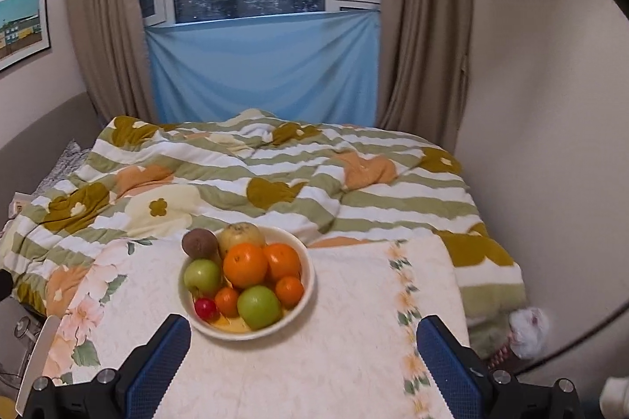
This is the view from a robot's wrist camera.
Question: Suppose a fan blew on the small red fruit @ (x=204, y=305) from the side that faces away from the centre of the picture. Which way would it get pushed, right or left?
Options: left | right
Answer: right

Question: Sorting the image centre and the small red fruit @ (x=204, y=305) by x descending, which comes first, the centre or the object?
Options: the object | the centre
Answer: the centre

